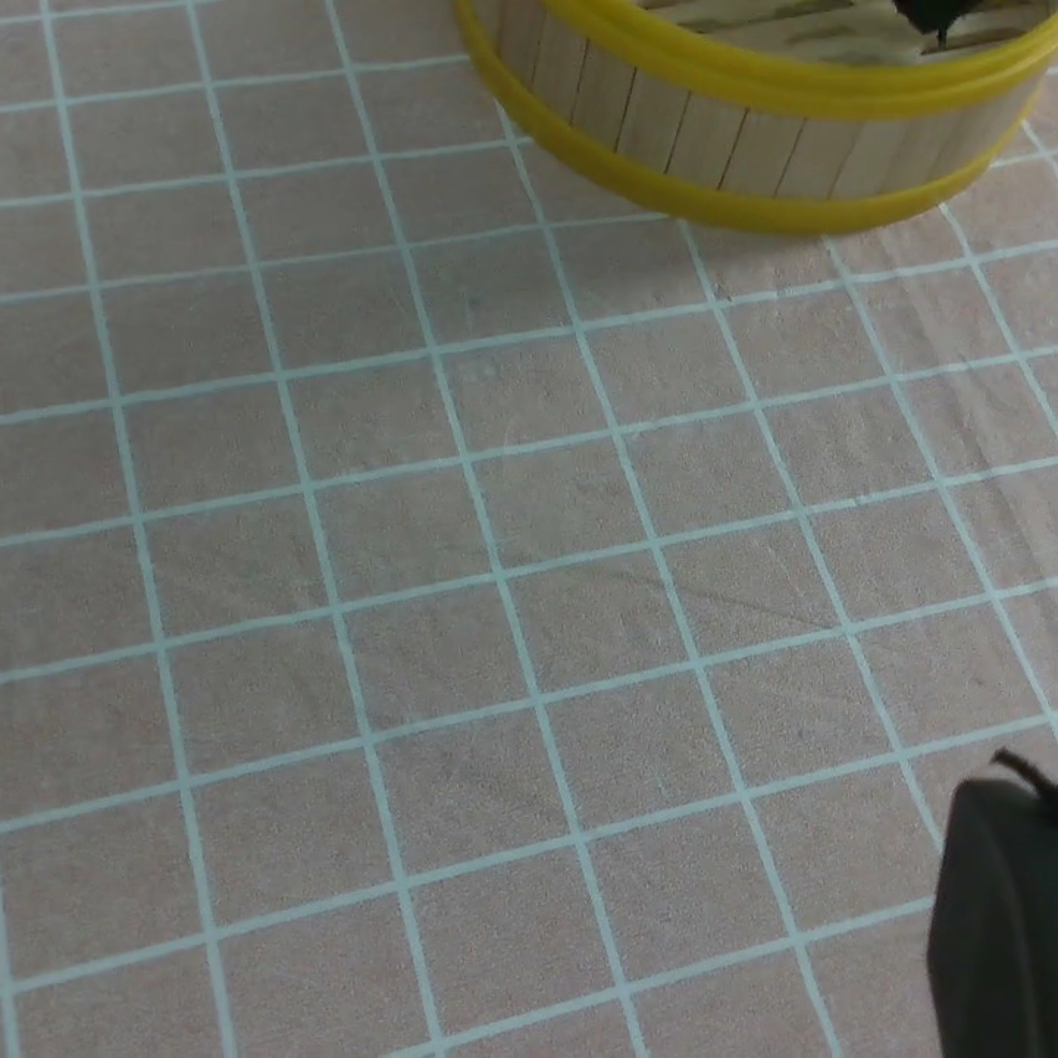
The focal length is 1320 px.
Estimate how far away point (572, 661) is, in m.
0.38
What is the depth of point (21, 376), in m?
0.39
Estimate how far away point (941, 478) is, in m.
0.43
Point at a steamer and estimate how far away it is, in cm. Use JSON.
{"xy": [747, 140], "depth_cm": 42.2}
